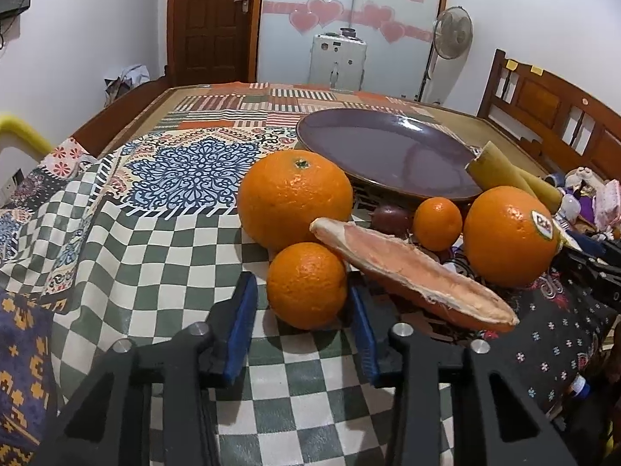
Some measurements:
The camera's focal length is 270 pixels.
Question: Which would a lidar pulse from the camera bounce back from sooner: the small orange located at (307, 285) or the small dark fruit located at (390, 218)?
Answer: the small orange

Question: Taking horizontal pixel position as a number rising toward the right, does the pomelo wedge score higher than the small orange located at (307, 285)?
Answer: yes

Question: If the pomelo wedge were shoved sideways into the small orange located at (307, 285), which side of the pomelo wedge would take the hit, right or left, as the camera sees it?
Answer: left

